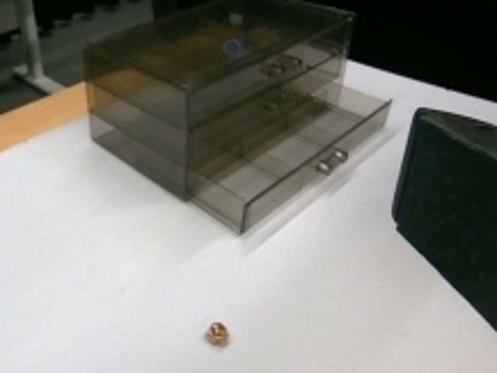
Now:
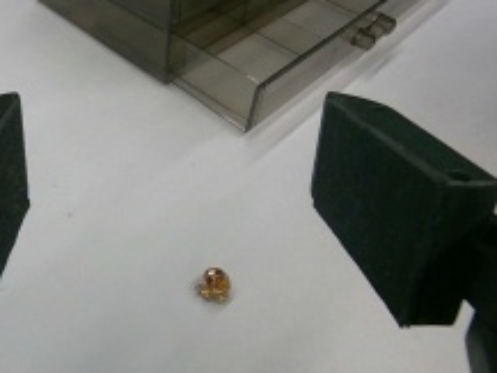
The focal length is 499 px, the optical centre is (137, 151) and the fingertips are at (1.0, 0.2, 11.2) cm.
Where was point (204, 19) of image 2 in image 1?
[214, 153]
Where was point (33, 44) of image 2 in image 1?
[89, 173]
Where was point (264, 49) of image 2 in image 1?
[255, 174]
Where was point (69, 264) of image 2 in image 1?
[121, 323]
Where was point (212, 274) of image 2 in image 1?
[215, 327]
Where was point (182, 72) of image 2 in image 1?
[196, 192]
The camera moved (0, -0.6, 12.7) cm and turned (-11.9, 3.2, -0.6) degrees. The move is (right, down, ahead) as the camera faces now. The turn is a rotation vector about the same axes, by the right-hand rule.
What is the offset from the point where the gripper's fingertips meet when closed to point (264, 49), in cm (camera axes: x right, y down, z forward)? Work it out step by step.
Same point in image 1: (255, 174)
Lens distortion: small
Corrected for the turn = (255, 174) rotated by (11.9, -3.2, 0.6) degrees = (227, 71)
Shift in x = 227 - 264 = -37 px
Pixels from centre = 227 - 137 = 90 px
Depth = (focal length * move right - pixels from centre * move ahead) / shift = (499 * 0 - 90 * 12.7) / (-37) = (0 - 1143) / (-37) = -1143 / (-37) = 30.9 cm
Right of the camera = (x - centre x) * depth / focal length = (264 - 137) * 30.9 / 499 = 7.9 cm
Down from the camera = (y - centre y) * depth / focal length = (49 - 151) * 30.9 / 499 = -6.3 cm
Offset = (right, down, depth) - fingertips = (7.9, -6.3, 30.9) - (1.0, 0.2, 11.2) = (6.9, -6.5, 19.7) cm
Is that point where the fingertips would close? no
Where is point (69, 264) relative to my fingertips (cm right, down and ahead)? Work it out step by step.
Same point in image 1: (121, 323)
Lens distortion: small
Corrected for the turn = (121, 323) rotated by (11.9, -3.2, 0.6) degrees = (93, 213)
Shift in y = 213 - 264 = -51 px
Pixels from centre = 213 - 151 = 62 px
Depth = (focal length * move down - pixels from centre * move ahead) / shift = (499 * (-0.6) - 62 * 12.7) / (-51) = (-299.4 - 787.4) / (-51) = -1086.8 / (-51) = 21.3 cm
Right of the camera = (x - centre x) * depth / focal length = (69 - 137) * 21.3 / 499 = -2.9 cm
Down from the camera = (y - centre y) * depth / focal length = (264 - 151) * 21.3 / 499 = 4.8 cm
Offset = (right, down, depth) - fingertips = (-2.9, 4.8, 21.3) - (1.0, 0.2, 11.2) = (-3.9, 4.6, 10.1) cm
Is that point where the fingertips would close? no
